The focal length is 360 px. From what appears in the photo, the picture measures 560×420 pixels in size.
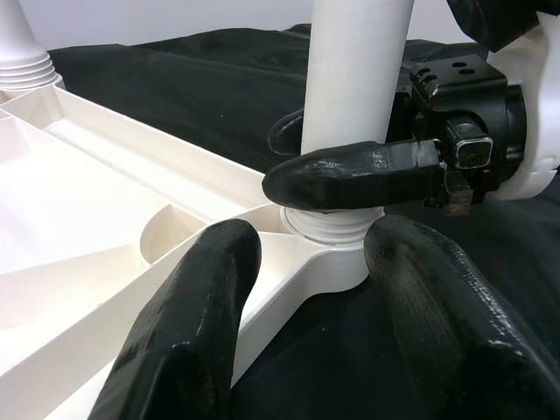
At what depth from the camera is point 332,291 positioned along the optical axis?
0.631 ft

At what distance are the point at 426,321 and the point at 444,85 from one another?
0.10 meters

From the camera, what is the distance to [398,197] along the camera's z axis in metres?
0.13

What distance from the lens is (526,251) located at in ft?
0.78

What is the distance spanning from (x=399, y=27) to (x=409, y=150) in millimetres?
45

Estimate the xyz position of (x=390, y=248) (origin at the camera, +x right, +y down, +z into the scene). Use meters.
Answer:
(0.025, 0.009, 0.083)

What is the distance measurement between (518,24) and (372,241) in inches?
3.73

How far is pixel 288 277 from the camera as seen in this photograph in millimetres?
164

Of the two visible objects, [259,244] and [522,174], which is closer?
[259,244]

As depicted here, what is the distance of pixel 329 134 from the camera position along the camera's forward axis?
14.9 cm

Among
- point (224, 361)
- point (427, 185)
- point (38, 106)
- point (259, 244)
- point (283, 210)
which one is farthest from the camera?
point (38, 106)

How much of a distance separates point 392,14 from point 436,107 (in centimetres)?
3.7

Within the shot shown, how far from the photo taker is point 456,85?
13.4cm

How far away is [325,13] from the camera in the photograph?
13.1cm

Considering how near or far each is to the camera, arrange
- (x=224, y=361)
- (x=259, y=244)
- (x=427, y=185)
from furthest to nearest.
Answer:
(x=427, y=185)
(x=259, y=244)
(x=224, y=361)

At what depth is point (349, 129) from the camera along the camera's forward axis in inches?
5.72

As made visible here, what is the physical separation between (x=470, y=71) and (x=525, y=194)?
0.05 meters

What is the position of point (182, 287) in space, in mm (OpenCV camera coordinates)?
(-18, 14, 65)

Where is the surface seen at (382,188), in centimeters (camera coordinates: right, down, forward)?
(3.7, -0.8, 13.2)

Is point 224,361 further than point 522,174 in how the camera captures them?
No

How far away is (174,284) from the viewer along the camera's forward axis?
6.6cm

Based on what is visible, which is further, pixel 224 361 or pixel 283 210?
pixel 283 210

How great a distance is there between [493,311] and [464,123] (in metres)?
0.09
